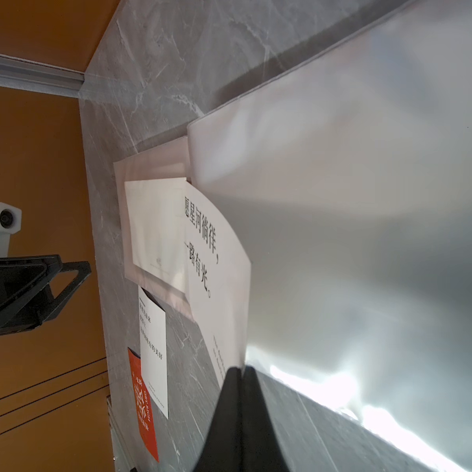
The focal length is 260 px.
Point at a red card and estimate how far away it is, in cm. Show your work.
Location: (140, 389)
Opposite edges: (136, 354), (149, 452)
Span in pixels = sqrt((149 - 136)^2 + (452 - 354)^2) = 99 px
Actual span ≈ 15.2 cm
Depth = focal length * actual span / span in pixels = 260 * 15.2 / 99 = 39.9 cm
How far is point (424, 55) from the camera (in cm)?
8.0
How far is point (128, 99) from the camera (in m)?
0.330
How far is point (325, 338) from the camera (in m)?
0.119
